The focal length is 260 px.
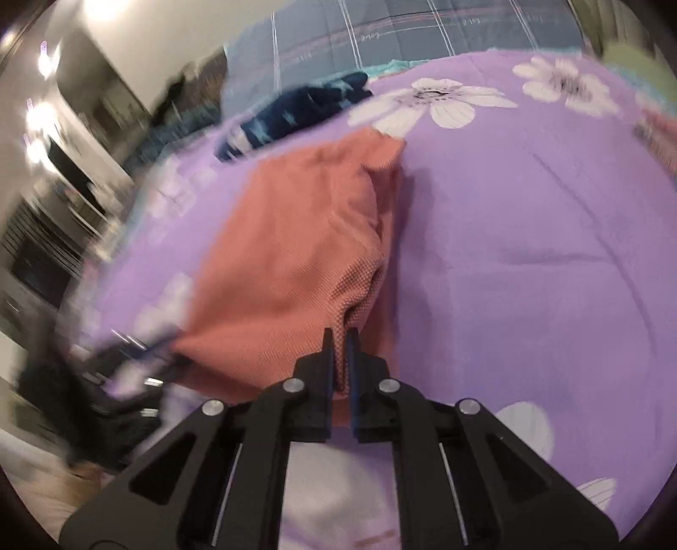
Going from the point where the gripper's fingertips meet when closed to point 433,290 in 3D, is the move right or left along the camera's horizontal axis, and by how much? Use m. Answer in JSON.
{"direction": "right", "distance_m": 0.056}

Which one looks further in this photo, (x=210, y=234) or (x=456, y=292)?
(x=210, y=234)

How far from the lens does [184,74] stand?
36.02 inches

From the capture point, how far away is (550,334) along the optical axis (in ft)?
0.33

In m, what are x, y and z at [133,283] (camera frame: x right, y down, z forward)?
(-0.431, 0.032, 0.414)

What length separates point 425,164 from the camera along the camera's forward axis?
20.7 centimetres

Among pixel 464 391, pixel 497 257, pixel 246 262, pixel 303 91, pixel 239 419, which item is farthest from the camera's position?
pixel 303 91

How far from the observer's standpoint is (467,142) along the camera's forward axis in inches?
7.74

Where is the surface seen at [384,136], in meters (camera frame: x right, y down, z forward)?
(0.046, -0.133, 0.235)

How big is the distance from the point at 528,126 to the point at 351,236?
222mm

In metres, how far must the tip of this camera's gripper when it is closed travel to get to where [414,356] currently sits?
0.04

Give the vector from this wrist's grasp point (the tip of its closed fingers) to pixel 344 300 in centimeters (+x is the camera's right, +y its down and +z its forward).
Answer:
(0.1, -2.0, 0.1)

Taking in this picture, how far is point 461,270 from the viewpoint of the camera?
0.481 feet

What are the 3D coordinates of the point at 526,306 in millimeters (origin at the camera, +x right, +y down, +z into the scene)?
(104, 22, 116)

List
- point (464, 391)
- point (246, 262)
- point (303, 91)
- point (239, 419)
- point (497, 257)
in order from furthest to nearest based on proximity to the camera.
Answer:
1. point (303, 91)
2. point (246, 262)
3. point (497, 257)
4. point (464, 391)
5. point (239, 419)

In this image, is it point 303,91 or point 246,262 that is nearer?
point 246,262

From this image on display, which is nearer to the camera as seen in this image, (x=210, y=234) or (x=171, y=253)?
(x=210, y=234)

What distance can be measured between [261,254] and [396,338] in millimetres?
121

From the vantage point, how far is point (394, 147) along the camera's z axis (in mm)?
207

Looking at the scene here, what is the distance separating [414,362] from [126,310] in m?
0.50

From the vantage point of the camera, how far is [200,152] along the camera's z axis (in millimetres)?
672

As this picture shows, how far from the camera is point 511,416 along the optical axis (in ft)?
0.31

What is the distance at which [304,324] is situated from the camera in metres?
0.15

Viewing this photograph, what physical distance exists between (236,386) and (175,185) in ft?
2.50

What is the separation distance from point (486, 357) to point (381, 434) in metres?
0.08

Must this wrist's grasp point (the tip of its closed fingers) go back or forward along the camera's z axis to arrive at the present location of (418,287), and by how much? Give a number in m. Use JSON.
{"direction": "forward", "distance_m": 0.028}

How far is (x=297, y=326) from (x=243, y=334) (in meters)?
0.04
